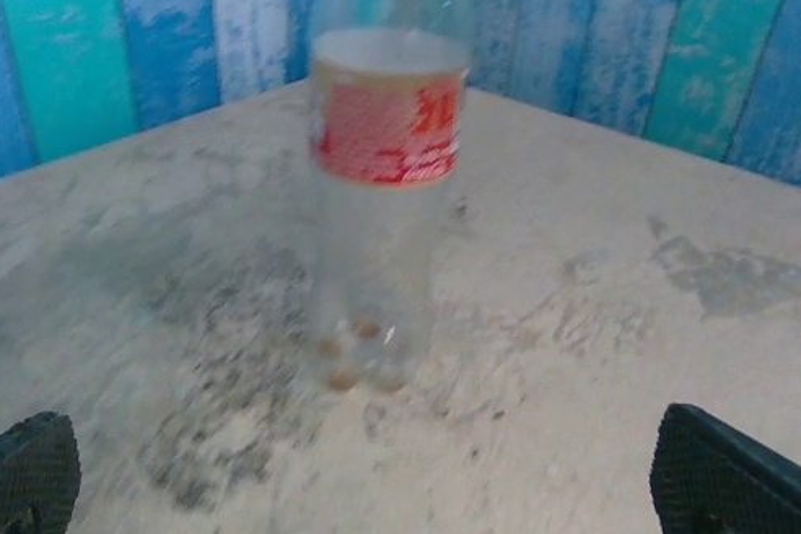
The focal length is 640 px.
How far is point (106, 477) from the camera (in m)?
0.262
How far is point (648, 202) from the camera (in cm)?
49.5
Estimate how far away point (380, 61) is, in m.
0.223
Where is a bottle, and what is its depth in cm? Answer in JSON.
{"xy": [391, 30], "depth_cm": 22.1}
